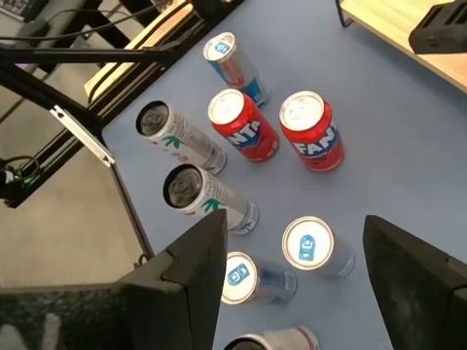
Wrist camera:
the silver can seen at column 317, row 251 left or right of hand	Right
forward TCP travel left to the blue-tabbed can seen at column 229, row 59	38.4 cm
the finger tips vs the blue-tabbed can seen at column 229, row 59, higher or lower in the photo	Lower
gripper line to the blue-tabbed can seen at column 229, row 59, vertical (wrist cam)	5.4 cm up
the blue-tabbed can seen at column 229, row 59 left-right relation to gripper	Left
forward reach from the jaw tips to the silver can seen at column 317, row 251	16.0 cm
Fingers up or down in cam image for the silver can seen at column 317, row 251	Down
